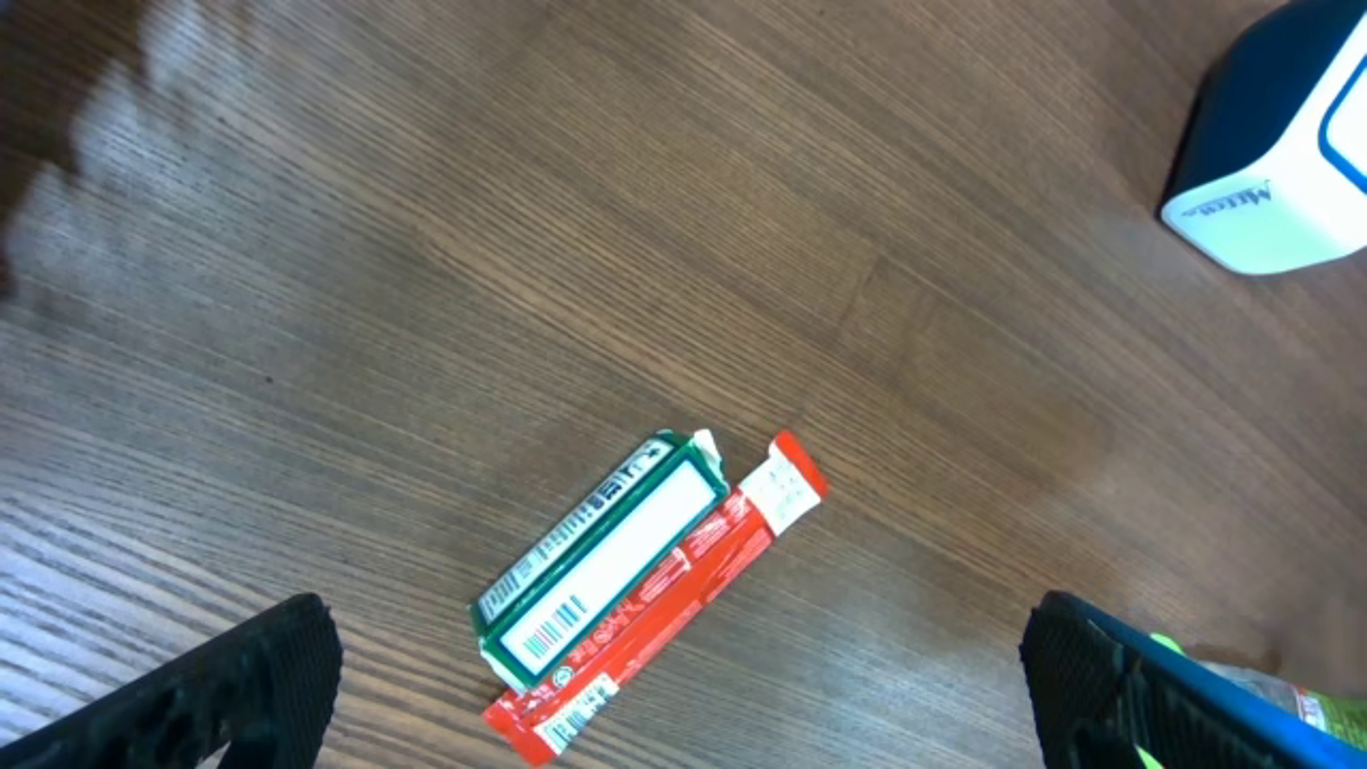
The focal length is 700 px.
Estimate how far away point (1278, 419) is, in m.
0.403
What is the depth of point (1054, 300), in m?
0.339
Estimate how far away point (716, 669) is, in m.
0.278
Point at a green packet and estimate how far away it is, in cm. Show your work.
Position in the image: (558, 590)
Opposite edges: (486, 662), (710, 438)
Apparent size = sqrt((710 - 486)**2 + (662 - 438)**2) = 317 px
Physical size ~ 10.1 cm
Depth = focal length * physical size / apparent size = 700 * 10.1 / 317 = 22.3 cm
